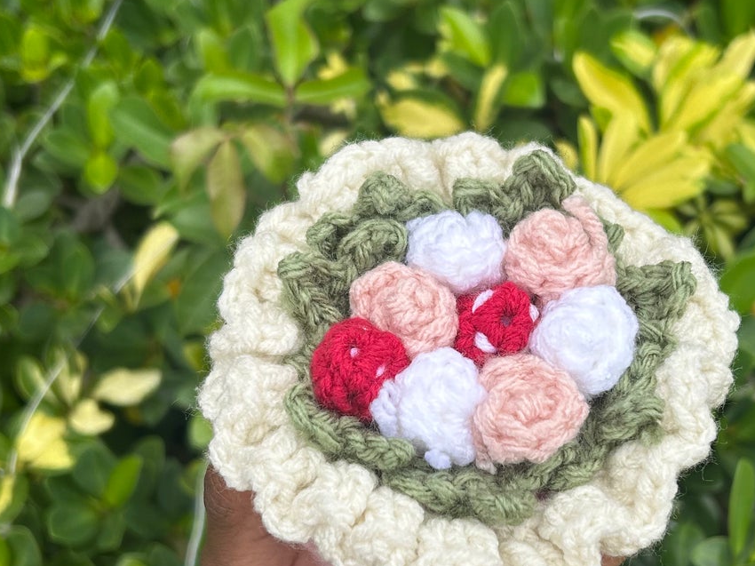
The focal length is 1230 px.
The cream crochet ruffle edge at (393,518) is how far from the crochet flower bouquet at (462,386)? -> My estimate is 3.8 cm.
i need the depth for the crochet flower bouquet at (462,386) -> Depth: 30.7 cm.
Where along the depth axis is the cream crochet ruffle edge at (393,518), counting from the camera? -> Its depth is about 29.3 cm.
